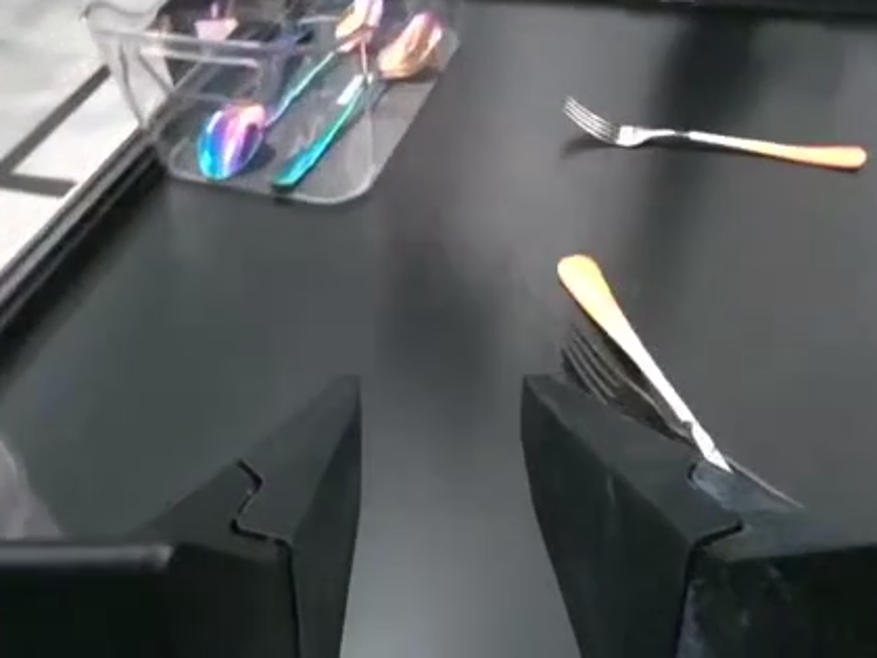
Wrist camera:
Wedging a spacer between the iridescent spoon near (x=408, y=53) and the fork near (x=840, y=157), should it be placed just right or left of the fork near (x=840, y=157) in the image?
Left
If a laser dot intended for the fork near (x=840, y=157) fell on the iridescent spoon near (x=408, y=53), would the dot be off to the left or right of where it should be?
Left
